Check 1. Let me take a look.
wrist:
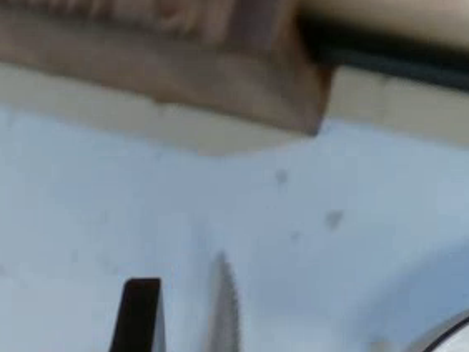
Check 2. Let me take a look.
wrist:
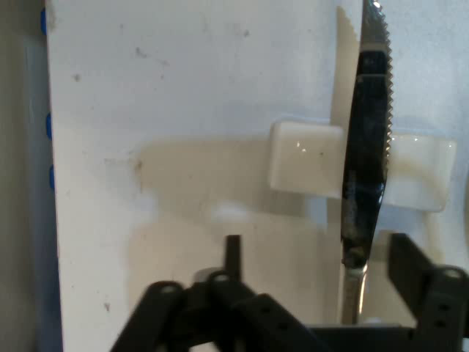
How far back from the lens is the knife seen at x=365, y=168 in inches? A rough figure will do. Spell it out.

seven inches

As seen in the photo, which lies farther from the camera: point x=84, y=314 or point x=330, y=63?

point x=84, y=314

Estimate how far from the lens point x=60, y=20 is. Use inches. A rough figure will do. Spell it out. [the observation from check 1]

twelve inches

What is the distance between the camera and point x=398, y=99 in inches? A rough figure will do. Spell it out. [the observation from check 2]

eight inches

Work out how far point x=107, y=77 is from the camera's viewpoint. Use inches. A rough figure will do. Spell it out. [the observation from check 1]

sixteen inches

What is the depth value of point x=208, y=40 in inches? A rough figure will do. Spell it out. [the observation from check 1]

eleven inches

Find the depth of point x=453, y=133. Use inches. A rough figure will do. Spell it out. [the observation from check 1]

sixteen inches

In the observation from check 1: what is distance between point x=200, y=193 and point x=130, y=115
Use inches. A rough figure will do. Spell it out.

two inches

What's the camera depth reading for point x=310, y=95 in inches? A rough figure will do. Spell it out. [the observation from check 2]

eight inches

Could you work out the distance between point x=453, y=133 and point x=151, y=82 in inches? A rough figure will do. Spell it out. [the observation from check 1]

five inches

